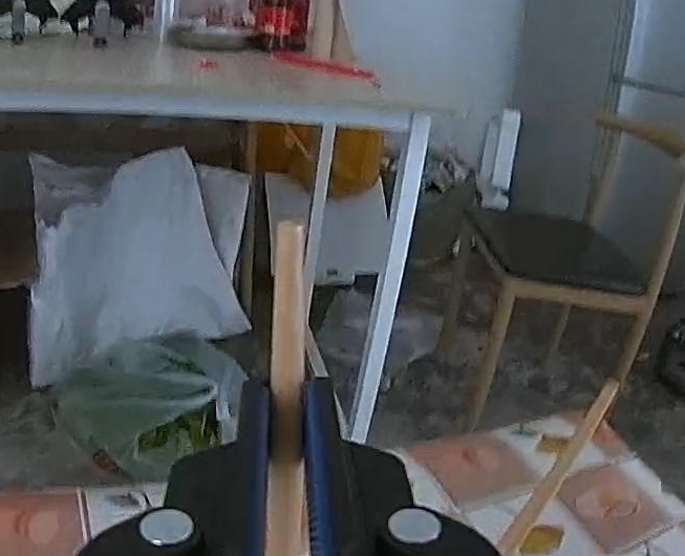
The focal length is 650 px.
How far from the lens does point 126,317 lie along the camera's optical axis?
137.2 centimetres

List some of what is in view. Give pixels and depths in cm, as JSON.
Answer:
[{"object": "white-legged wooden desk", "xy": [66, 88], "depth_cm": 76.8}]

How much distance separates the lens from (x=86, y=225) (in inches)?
48.54

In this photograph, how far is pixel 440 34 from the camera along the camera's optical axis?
7.047 ft

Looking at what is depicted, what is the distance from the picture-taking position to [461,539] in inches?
3.00

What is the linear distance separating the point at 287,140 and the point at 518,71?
3.492ft

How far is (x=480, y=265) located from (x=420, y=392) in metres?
0.875

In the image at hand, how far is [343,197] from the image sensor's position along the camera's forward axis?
184.1 centimetres

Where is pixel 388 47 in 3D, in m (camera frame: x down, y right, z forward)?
(-0.785, 0.169, 2.119)

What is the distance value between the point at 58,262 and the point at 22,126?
0.783 metres

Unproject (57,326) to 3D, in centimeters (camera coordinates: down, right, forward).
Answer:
(10.5, -57.9, 122.8)

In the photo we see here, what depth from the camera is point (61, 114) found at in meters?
1.701

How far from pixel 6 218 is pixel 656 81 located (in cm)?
185.6

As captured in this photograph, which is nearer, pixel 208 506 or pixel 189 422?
pixel 208 506

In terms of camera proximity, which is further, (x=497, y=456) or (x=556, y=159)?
(x=556, y=159)

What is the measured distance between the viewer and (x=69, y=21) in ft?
3.837

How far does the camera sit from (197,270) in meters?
1.468

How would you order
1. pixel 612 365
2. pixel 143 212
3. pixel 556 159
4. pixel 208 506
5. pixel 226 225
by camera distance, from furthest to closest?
pixel 556 159, pixel 612 365, pixel 226 225, pixel 143 212, pixel 208 506
